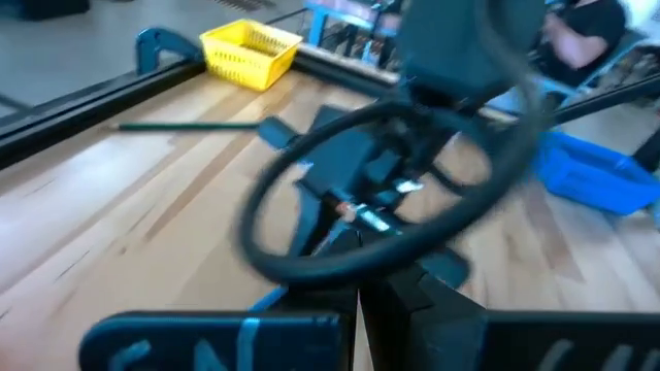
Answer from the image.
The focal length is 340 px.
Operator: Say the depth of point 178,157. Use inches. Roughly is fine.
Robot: ~13 in
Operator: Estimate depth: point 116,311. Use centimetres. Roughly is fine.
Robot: ~21 cm
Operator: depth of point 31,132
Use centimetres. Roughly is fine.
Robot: ~29 cm
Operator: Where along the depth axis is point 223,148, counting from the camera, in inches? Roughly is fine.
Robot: ~15 in
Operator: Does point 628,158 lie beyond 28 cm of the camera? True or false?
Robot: true
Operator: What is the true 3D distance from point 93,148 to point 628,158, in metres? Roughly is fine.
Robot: ~0.75 m
